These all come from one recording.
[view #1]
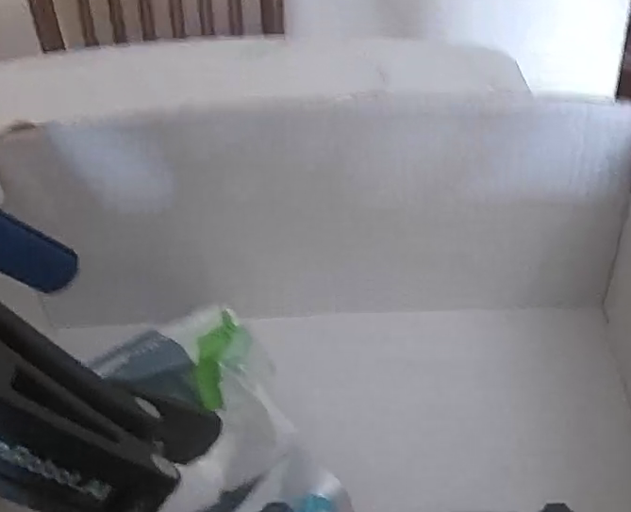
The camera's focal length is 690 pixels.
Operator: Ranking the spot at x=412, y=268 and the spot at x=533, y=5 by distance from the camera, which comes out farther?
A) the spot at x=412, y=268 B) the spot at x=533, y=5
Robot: B
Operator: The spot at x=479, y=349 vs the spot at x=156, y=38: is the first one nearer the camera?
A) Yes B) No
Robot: A
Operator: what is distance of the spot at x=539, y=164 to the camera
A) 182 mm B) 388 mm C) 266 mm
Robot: C
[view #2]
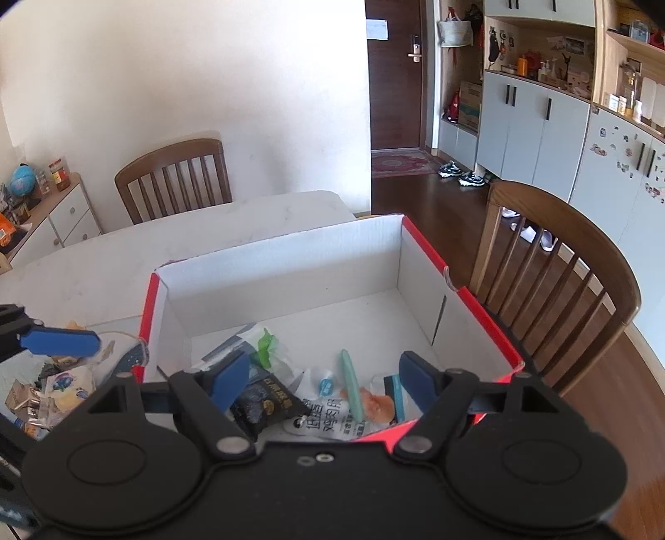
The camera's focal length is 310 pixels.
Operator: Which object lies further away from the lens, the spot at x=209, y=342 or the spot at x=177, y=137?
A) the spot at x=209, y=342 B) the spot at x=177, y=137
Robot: B
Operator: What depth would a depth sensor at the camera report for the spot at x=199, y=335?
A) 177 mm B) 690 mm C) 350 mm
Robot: C
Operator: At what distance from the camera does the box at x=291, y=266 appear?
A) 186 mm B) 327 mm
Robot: B
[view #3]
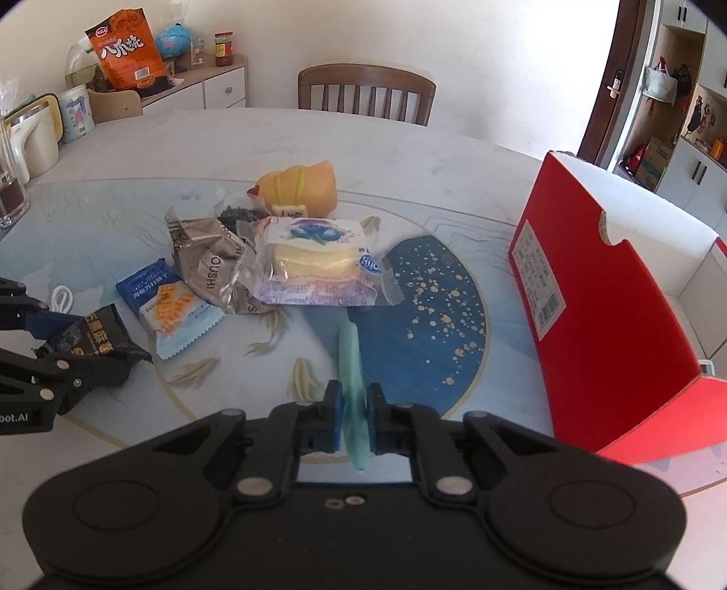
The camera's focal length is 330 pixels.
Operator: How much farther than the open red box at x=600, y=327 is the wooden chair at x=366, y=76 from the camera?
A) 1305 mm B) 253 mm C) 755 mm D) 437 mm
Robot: C
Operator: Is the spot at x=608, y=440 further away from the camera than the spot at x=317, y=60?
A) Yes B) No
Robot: B
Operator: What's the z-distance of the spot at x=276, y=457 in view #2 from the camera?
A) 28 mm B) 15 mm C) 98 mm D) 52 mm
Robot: D
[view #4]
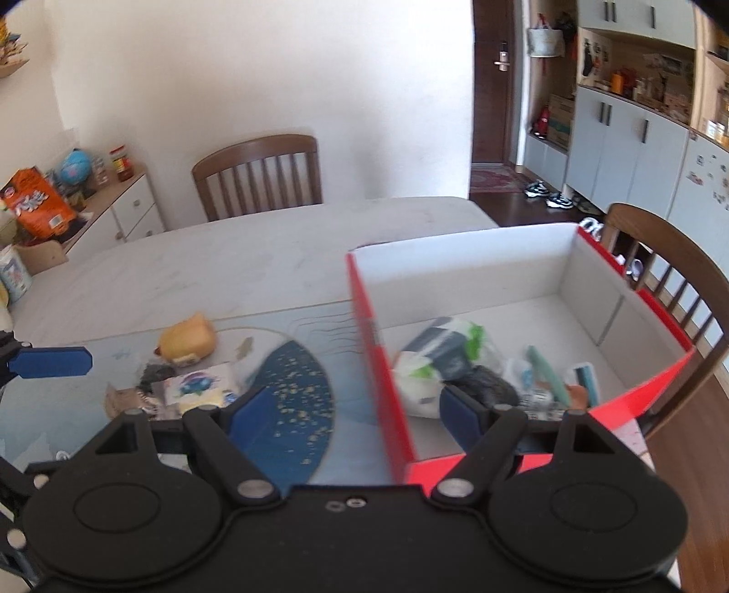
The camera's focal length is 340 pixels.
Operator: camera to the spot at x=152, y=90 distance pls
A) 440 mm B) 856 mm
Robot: B
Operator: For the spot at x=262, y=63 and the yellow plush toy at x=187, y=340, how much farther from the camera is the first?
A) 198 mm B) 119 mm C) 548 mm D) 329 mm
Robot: C
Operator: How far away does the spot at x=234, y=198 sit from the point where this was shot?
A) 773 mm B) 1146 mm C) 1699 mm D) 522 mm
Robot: B
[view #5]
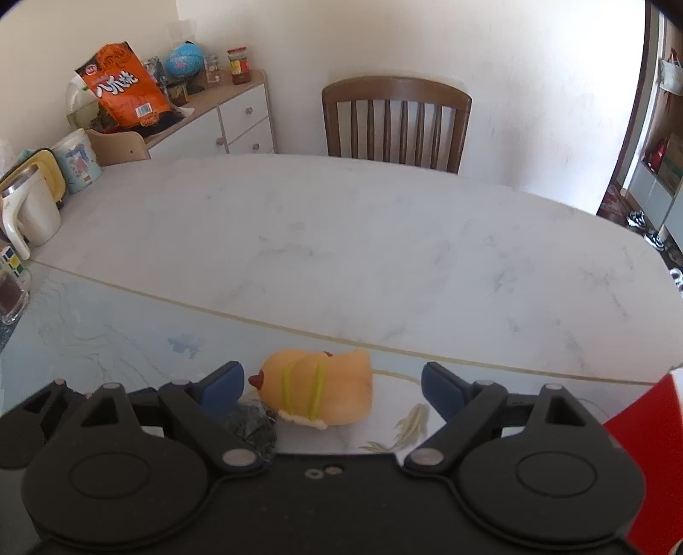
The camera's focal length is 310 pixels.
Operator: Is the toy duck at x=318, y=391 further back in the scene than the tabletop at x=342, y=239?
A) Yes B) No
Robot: B
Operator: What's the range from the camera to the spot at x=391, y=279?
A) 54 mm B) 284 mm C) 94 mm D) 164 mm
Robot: B
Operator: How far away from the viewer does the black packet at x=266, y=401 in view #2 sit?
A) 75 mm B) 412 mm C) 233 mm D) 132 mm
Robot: C
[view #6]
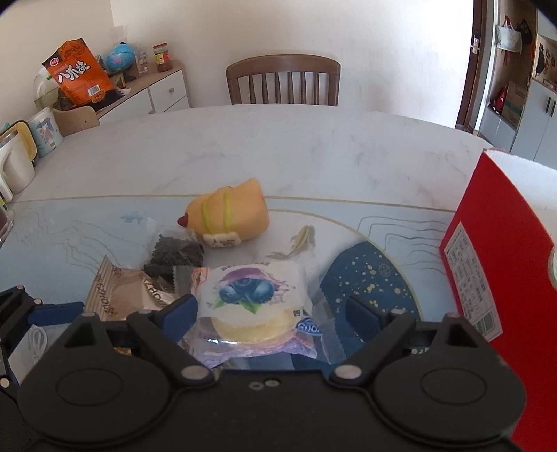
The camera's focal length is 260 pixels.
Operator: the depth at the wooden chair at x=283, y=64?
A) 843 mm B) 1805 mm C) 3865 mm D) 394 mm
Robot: A
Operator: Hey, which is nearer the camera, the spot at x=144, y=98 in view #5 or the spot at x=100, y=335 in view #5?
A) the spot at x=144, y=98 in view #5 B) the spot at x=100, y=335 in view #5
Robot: B
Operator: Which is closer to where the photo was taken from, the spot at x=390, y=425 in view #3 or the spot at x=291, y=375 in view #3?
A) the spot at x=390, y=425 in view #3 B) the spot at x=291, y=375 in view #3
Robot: A
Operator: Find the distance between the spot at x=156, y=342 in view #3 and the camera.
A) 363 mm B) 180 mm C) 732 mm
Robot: B
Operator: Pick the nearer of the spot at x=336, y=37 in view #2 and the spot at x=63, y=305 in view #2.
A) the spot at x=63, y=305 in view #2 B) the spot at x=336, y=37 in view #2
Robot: A
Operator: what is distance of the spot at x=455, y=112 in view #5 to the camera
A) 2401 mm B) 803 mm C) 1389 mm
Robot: B
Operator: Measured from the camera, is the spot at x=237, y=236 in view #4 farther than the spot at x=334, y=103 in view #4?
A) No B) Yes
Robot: A
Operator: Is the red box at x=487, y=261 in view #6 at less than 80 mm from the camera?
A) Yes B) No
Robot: B
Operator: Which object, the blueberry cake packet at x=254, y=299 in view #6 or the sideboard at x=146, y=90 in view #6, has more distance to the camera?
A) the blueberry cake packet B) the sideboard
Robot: B
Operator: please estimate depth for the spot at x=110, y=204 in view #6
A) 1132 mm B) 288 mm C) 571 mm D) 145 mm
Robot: B
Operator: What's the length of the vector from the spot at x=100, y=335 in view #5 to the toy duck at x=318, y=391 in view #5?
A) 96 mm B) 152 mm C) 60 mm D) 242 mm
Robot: D
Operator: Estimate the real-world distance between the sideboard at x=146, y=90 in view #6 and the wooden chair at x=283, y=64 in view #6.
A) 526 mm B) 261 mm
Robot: A
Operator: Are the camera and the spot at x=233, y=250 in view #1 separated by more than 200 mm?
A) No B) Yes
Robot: B
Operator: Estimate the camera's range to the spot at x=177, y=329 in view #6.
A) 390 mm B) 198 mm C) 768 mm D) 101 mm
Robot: D
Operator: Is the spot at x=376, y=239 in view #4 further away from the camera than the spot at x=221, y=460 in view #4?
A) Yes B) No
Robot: A
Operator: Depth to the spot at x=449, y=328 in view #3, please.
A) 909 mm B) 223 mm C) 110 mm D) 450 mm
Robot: B
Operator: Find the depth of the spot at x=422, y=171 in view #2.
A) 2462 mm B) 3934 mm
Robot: A
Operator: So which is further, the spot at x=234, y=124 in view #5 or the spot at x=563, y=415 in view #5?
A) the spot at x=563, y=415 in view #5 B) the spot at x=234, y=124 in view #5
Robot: B
